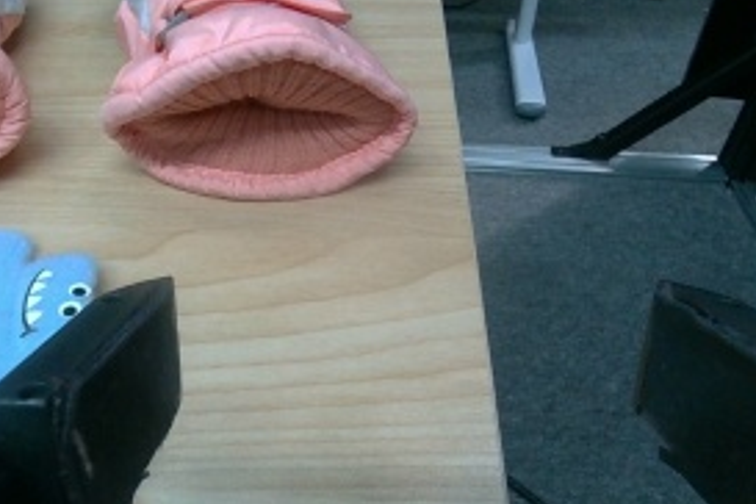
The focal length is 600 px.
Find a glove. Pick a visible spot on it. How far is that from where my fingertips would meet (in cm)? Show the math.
Where the fingertips would meet: pixel (395, 322), depth: about 11.2 cm
Glove: pixel (261, 114), depth: about 19.6 cm
Ahead = object depth - fingertip depth = 19.6 - 11.2 = 8.4 cm
Right of the fingertips: about -3.7 cm
Down from the fingertips: about -6.3 cm
Distance = sqrt(ahead^2 + right^2 + down^2) = sqrt(8.4^2 + (-3.7)^2 + (-6.3)^2) = 11.1 cm
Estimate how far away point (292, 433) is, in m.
0.140
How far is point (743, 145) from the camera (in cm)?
118.4
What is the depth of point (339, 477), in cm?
13.2
